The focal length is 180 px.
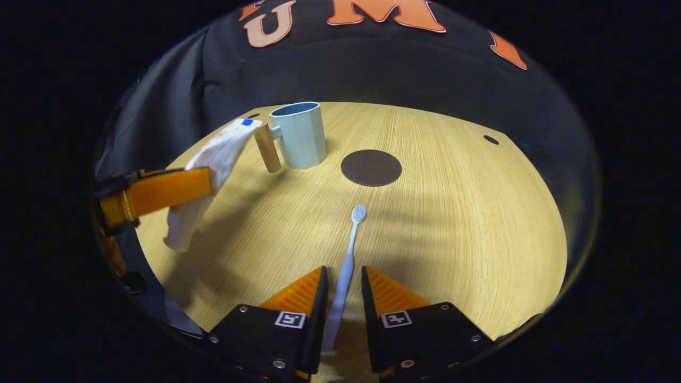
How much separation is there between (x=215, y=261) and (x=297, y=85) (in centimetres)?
68.0

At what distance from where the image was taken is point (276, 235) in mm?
171

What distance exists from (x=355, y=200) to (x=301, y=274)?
10.9 cm

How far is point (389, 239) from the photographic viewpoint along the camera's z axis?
15.9cm

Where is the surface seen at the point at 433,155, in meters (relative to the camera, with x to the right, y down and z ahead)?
(0.153, -0.080, 0.255)

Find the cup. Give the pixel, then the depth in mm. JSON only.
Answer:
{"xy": [298, 135], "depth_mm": 203}

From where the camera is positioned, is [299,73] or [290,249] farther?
[299,73]

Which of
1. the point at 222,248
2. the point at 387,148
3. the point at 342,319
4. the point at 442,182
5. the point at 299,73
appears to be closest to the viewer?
the point at 342,319

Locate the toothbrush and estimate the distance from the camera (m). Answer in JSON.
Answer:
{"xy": [348, 250], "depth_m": 0.151}

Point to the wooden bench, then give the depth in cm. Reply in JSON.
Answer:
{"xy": [453, 213], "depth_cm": 17.2}

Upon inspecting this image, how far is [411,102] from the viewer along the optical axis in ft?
1.422

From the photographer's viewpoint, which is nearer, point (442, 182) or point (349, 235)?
point (349, 235)

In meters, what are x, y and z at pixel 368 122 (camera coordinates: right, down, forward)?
(0.059, -0.196, 0.361)

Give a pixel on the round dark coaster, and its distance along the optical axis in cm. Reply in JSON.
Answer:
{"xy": [371, 167], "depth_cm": 23.8}

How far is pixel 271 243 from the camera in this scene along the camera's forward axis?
16.4 centimetres

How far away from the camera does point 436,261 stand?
136 millimetres

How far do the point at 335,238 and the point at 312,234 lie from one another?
25mm

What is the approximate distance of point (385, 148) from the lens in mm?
275

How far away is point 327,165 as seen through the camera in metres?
0.249

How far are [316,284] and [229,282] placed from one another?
11.0cm

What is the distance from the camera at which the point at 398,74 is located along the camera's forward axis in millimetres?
367
